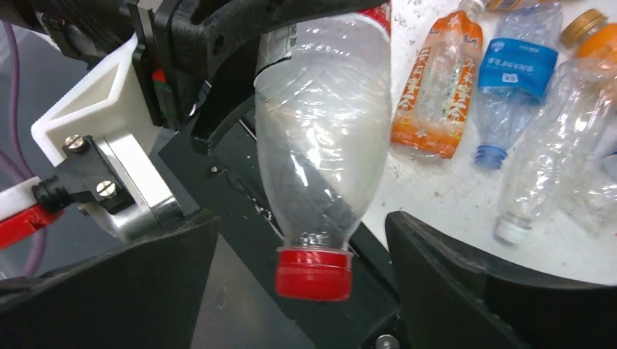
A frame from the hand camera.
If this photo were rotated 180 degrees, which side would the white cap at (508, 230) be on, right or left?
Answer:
Left.
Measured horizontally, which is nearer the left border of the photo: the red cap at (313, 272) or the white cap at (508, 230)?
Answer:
The red cap.
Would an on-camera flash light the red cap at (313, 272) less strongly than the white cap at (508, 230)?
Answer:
No.
